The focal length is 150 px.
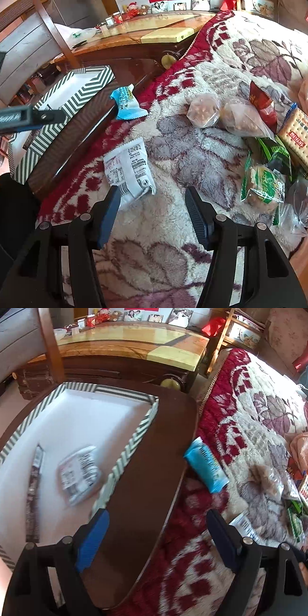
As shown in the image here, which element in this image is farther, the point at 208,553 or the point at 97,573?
the point at 208,553

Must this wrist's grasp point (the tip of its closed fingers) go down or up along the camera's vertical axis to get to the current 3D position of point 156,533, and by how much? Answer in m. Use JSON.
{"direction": "down", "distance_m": 0.042}

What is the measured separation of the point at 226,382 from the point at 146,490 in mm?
393

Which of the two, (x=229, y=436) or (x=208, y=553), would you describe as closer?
(x=208, y=553)

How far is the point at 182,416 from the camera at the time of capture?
0.845 ft

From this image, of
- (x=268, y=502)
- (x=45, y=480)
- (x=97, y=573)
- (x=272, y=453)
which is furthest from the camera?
(x=272, y=453)

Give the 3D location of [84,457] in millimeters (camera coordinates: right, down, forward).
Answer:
(-88, -6, 171)

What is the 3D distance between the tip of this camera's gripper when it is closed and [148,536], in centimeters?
5.4

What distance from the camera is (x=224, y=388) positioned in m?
0.350

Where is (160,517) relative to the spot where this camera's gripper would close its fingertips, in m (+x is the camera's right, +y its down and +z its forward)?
(0.006, 0.025, 0.042)

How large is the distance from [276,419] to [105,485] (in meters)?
0.501

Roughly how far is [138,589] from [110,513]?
10.7 centimetres

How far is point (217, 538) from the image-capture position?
0.265ft

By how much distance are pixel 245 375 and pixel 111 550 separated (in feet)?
1.748

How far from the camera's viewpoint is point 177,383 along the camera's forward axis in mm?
467

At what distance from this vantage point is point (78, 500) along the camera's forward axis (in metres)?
0.157

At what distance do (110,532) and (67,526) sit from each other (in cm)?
5.8

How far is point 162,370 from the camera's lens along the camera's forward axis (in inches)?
17.43

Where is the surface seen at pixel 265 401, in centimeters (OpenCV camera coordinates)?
(33.5, -19.4, 31.9)

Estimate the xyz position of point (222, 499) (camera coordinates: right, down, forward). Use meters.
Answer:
(0.099, 0.054, 0.189)

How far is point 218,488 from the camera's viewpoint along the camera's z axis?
7.46 inches

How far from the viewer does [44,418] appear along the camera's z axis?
0.748 feet

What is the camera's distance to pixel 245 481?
0.701 feet

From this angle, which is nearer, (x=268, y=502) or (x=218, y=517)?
(x=218, y=517)

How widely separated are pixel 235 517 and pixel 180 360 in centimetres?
45.1

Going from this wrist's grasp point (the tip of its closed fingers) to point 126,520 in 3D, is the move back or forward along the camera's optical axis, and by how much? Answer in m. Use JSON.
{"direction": "forward", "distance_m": 0.035}

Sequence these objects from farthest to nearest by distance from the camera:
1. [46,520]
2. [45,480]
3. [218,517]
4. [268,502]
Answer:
[268,502]
[45,480]
[46,520]
[218,517]
